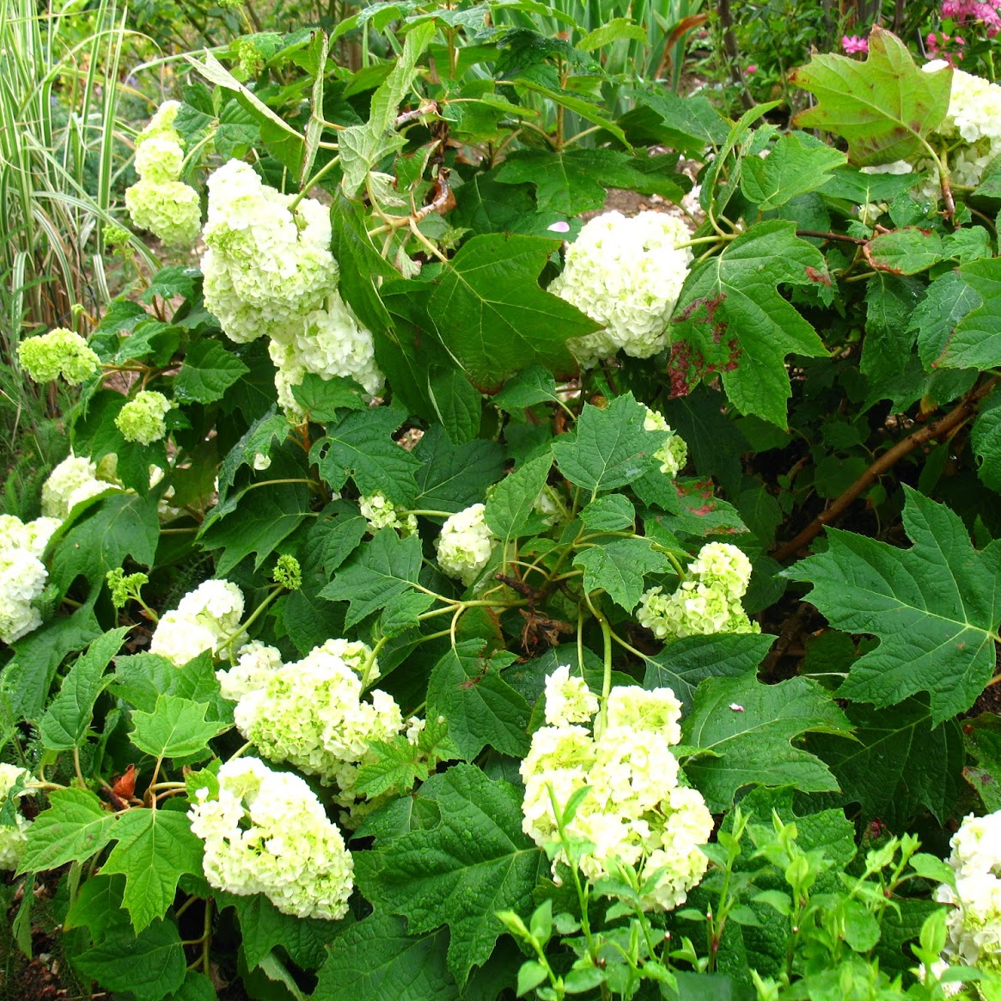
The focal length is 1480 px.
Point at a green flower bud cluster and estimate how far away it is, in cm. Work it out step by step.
Position in the image: (58, 358)
Endpoints: (16, 352), (100, 362)
Span in the image = sqrt((100 - 16)^2 + (362 - 352)^2) = 85 px
True span: about 7.8 cm
Depth = focal length * true span / span in the image = 1480 * 7.8 / 85 = 135.8 cm
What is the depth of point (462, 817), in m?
1.04
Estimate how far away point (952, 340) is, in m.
1.18
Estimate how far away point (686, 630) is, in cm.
119.7
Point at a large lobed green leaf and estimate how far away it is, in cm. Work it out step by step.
Position in the image: (915, 607)
Endpoints: (838, 530), (979, 695)
Span in the image = sqrt((979 - 838)^2 + (695 - 530)^2) = 217 px
True span: about 16.9 cm
Depth = focal length * true span / span in the image = 1480 * 16.9 / 217 = 115.3 cm
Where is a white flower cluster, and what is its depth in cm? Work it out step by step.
Position in the image: (281, 283)
Endpoints: (218, 171), (372, 393)
Span in the image = sqrt((372 - 218)^2 + (393 - 171)^2) = 270 px
True span: about 23.0 cm
Depth = focal length * true span / span in the image = 1480 * 23.0 / 270 = 126.1 cm
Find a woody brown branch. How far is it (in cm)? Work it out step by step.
Position in the image: (885, 466)
Endpoints: (775, 558), (995, 381)
Span in the image = sqrt((995 - 775)^2 + (558 - 381)^2) = 282 px
True span: about 26.1 cm
Depth = focal length * true span / span in the image = 1480 * 26.1 / 282 = 137.0 cm
